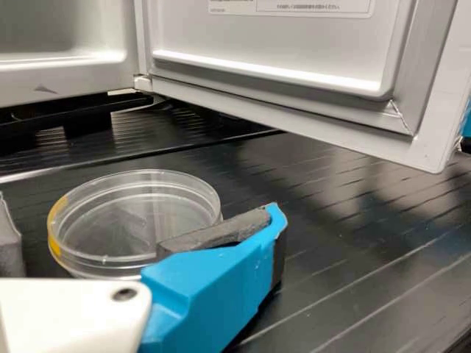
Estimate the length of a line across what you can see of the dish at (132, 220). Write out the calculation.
Actual size: about 9.7 cm
Edge pixels: (56, 261), (193, 176)
Size in pixels = sqrt((193 - 56)^2 + (261 - 176)^2) = 161 px
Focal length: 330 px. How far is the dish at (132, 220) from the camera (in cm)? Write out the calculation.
Distance = focal length * actual size / size in pixels = 330 * 9.7 / 161 = 19.9 cm
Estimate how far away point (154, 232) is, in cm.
19.9
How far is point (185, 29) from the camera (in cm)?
32.7
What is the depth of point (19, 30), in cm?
48.5
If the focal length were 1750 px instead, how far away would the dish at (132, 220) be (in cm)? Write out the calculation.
Distance = focal length * actual size / size in pixels = 1750 * 9.7 / 161 = 105.4 cm
